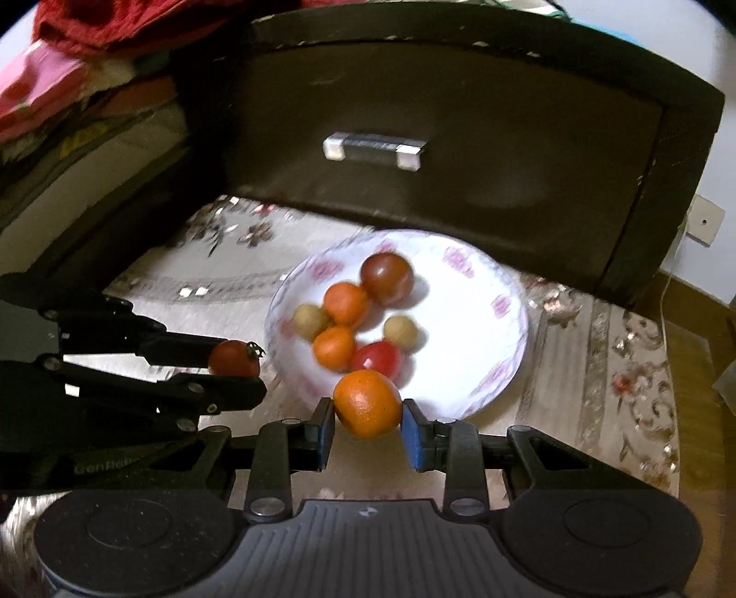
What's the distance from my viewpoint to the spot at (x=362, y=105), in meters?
0.249 m

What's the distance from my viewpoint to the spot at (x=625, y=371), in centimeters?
21.4 cm

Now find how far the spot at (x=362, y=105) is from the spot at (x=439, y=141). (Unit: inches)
2.9 in

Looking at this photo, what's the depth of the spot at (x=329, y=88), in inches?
9.7 in

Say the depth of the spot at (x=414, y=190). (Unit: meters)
0.293 m

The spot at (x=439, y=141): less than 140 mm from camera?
No

